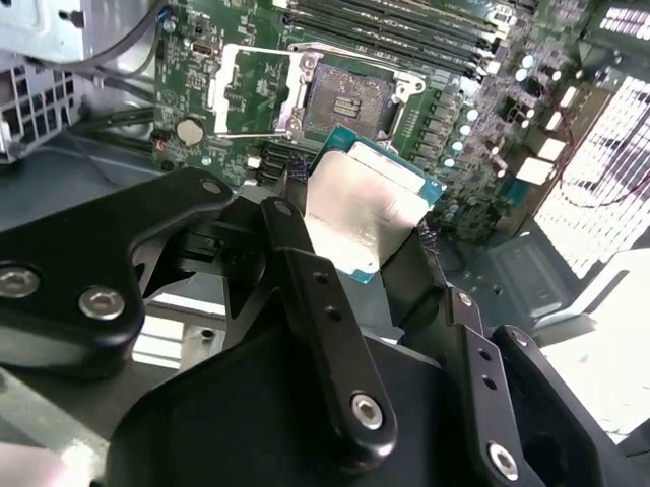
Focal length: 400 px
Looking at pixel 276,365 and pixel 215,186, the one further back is pixel 215,186.
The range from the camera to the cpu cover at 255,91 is 30.1 centimetres.
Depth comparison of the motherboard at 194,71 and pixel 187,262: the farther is the motherboard at 194,71.
